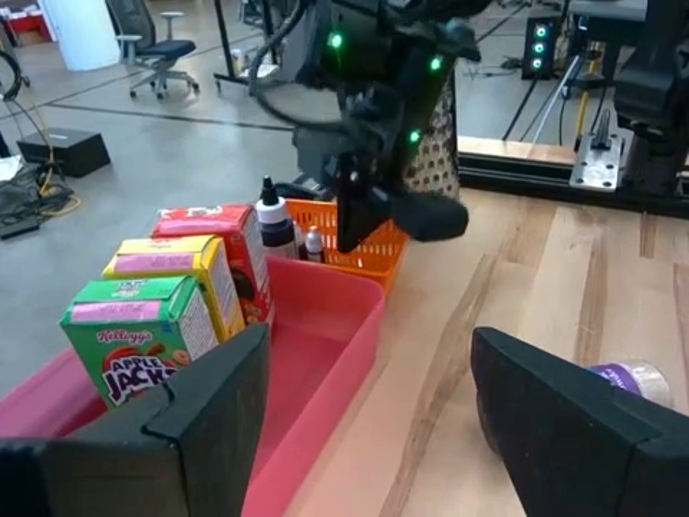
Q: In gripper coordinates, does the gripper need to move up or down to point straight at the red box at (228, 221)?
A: down
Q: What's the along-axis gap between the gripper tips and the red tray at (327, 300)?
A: approximately 265 millimeters
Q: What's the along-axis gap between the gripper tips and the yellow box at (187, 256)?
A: approximately 191 millimeters
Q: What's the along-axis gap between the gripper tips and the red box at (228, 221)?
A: approximately 238 millimeters
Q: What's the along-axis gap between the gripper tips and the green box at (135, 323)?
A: approximately 141 millimeters
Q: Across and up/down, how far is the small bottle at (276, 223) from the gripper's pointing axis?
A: left by 60 millimeters, down by 56 millimeters
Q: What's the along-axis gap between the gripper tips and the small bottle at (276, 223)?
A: approximately 314 millimeters
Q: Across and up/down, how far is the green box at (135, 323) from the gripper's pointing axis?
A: left by 122 millimeters, down by 68 millimeters
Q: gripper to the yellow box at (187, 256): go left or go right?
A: left
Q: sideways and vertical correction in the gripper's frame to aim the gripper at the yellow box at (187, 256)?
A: left by 104 millimeters, down by 45 millimeters
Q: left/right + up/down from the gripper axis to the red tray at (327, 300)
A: left by 13 millimeters, down by 111 millimeters
